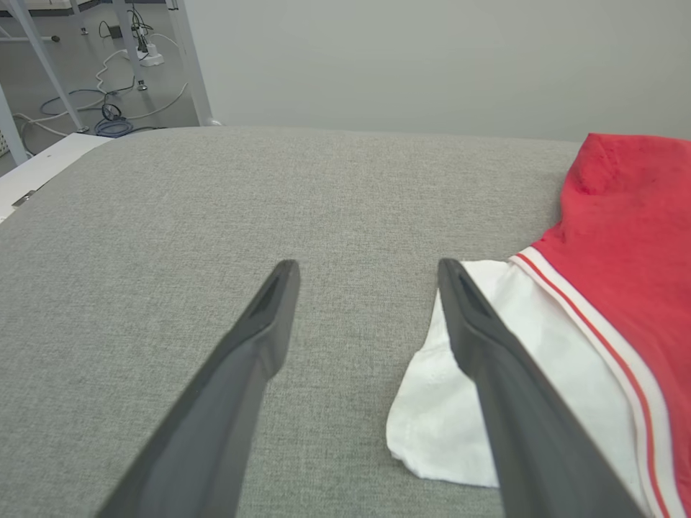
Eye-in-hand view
Q: Of the spot at pixel (445, 483) and the spot at pixel (512, 380), which sits deeper in the scene?
A: spot at pixel (445, 483)
Q: Which is farther away in this picture, the spot at pixel (417, 481) or the spot at pixel (684, 265)?
A: spot at pixel (684, 265)
Q: How far is the spot at pixel (18, 292) from me, looking through this camera (cm)?
A: 23
